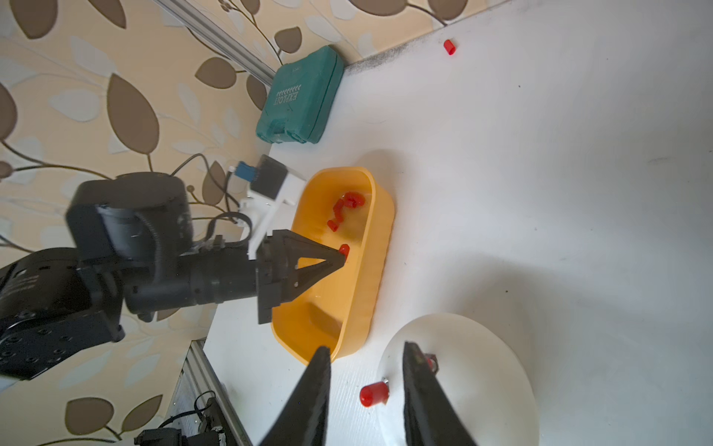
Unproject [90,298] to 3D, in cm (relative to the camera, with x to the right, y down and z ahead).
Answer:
(-23.4, 6.4, 21.4)

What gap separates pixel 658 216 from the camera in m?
0.194

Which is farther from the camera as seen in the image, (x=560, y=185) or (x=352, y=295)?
(x=352, y=295)

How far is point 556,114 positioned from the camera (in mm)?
260

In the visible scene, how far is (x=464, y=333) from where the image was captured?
0.605 ft

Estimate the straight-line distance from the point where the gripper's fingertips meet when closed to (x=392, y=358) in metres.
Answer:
0.108

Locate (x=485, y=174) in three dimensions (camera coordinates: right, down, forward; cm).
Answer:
(14.3, -4.8, 29.1)

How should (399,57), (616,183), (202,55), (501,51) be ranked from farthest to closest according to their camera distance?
1. (202,55)
2. (399,57)
3. (501,51)
4. (616,183)

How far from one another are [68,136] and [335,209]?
54.9 cm

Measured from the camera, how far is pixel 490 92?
314mm

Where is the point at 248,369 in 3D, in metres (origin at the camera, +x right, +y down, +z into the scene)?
(-0.228, 0.283, 0.498)

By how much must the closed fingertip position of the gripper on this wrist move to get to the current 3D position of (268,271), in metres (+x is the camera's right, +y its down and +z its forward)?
(-0.097, 0.000, 0.160)

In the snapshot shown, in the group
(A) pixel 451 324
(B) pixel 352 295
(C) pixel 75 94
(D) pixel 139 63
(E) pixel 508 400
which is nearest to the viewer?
(E) pixel 508 400

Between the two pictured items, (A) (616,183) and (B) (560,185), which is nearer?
(A) (616,183)

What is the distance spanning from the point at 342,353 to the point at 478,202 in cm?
23.0

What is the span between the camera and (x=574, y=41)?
266 millimetres

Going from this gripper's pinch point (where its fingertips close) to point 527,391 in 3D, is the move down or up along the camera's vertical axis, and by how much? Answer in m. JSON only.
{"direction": "down", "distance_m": 0.059}

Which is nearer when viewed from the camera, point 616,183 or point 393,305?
point 616,183

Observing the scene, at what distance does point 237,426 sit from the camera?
1.546ft

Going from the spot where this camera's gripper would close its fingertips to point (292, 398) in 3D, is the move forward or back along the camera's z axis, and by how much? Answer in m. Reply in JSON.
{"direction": "back", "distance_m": 0.026}

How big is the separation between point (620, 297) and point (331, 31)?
0.575m

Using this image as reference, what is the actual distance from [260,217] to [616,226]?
32.2 centimetres

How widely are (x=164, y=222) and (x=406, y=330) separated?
0.731 feet

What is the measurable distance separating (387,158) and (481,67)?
0.167 metres

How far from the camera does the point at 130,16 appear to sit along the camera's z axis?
0.522m

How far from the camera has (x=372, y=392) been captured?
6.63 inches

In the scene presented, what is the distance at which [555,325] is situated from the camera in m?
0.216
